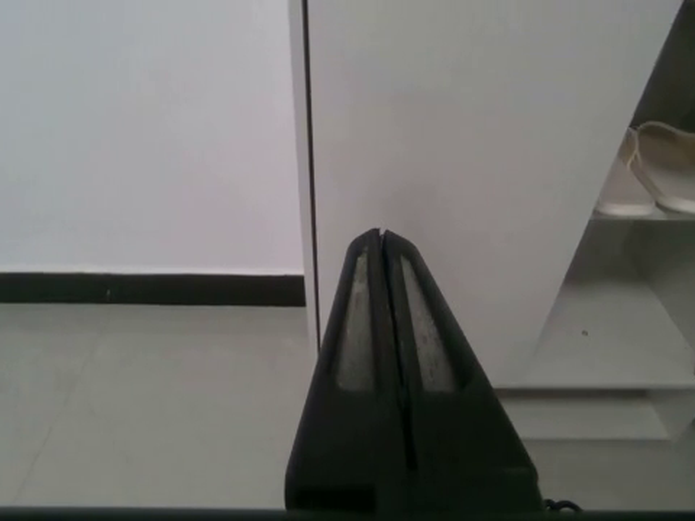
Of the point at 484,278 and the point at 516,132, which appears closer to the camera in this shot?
the point at 516,132

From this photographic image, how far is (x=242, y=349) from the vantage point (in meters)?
0.696

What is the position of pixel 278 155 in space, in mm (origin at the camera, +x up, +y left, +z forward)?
(133, 87, 600)

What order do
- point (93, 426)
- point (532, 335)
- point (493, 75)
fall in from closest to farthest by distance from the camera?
point (493, 75) < point (532, 335) < point (93, 426)

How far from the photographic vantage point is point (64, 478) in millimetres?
552

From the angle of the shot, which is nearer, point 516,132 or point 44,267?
point 516,132

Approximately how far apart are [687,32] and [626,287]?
30.3cm

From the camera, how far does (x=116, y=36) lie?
511 mm

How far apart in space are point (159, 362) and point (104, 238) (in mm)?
197

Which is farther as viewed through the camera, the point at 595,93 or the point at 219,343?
the point at 219,343

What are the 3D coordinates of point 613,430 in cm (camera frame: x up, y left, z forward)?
(-21.6, -33.7, 59.7)

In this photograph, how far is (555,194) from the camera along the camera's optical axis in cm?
35.7

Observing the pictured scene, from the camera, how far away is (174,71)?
0.534m

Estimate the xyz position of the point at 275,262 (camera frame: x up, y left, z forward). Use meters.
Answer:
(-0.004, 0.108, 0.711)

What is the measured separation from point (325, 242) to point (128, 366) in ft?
1.481

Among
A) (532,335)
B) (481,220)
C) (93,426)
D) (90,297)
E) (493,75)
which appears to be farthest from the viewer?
(90,297)

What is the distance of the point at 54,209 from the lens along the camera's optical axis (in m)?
0.648

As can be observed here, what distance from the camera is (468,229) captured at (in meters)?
0.375

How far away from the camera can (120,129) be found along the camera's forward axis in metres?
0.577

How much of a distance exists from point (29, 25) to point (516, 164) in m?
0.523

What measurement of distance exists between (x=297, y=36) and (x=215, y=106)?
0.314 metres

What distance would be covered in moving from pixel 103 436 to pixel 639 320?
27.09 inches

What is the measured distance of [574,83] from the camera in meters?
0.303
